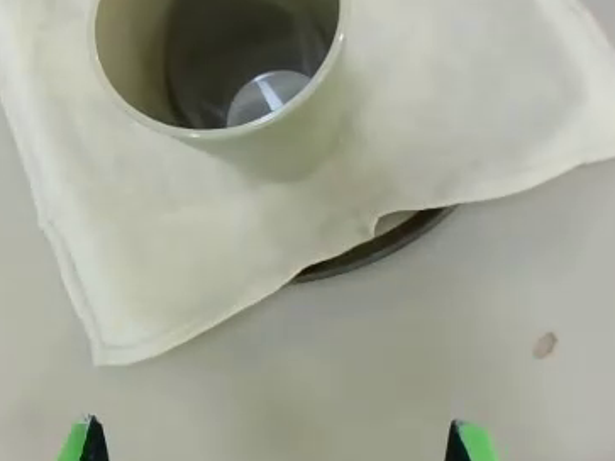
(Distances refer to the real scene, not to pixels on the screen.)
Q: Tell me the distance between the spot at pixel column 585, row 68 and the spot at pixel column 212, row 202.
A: Close to 23.4 cm.
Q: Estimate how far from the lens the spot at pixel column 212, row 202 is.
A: 33.8 cm from the camera.
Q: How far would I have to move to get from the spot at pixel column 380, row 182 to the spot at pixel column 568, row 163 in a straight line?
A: Looks like 10.9 cm.
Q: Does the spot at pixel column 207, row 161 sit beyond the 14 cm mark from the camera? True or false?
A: True
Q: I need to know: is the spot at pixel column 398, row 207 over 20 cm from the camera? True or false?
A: True
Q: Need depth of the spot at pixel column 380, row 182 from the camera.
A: 33.1 cm.
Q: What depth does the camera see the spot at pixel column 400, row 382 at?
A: I'd say 31.8 cm.
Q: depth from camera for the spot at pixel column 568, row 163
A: Its depth is about 32.6 cm.
